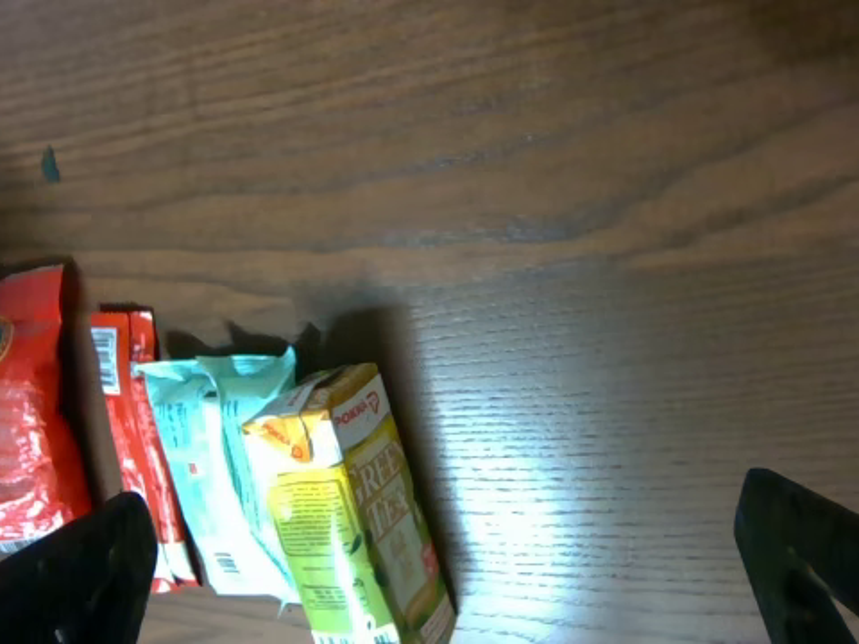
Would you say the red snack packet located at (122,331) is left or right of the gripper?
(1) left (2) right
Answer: 1
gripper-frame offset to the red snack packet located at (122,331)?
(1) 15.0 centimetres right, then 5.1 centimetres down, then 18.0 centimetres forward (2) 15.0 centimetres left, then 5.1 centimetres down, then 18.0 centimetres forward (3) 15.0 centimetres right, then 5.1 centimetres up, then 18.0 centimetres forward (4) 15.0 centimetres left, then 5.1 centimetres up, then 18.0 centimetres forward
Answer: 2
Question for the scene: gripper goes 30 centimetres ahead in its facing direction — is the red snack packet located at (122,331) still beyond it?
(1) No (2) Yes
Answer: 1
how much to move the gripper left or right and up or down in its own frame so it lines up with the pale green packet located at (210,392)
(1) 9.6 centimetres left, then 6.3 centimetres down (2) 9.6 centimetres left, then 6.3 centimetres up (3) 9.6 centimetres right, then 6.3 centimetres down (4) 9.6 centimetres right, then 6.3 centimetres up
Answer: 1
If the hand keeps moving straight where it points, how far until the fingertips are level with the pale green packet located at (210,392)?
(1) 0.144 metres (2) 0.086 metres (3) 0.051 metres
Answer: 1
